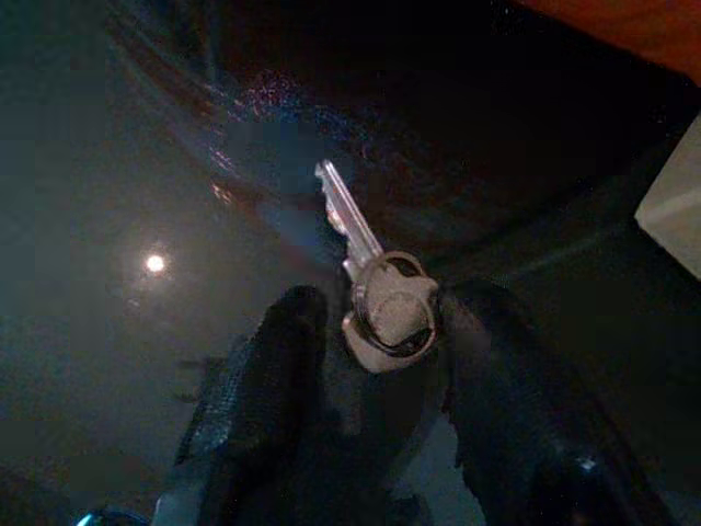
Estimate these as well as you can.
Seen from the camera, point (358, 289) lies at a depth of 4.2 inches.
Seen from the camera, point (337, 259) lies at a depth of 4.6 inches.
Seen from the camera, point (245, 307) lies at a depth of 4.5 inches.
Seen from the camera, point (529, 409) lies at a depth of 2.4 inches.
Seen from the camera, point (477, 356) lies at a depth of 3.0 inches.
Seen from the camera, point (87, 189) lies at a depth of 4.6 inches.
